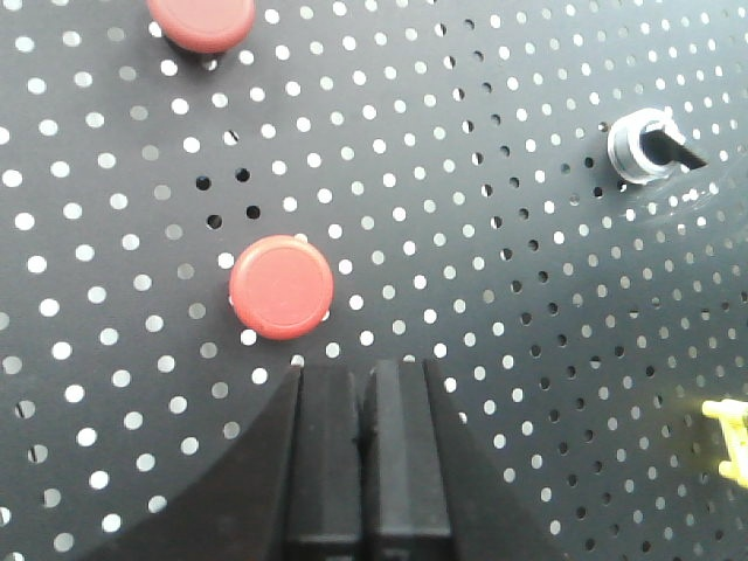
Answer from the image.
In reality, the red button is 4 centimeters wide.
